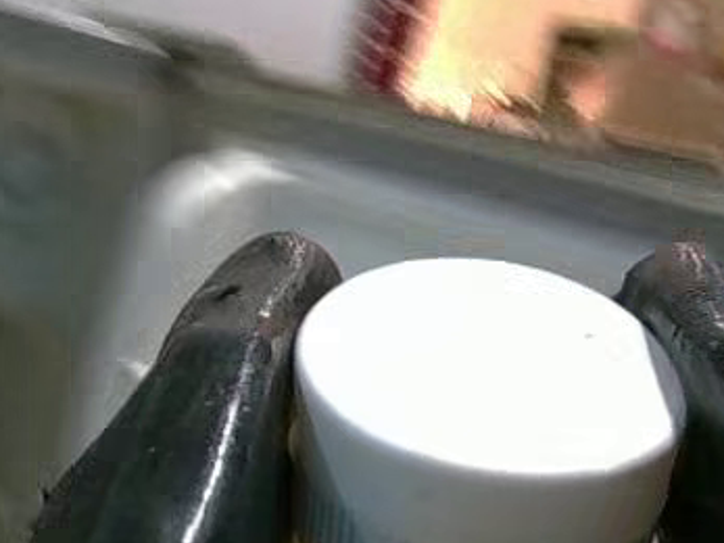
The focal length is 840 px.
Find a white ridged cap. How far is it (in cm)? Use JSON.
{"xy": [485, 439], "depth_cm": 6.7}
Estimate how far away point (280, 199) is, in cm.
33.1
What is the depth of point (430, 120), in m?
0.333
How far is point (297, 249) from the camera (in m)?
0.095
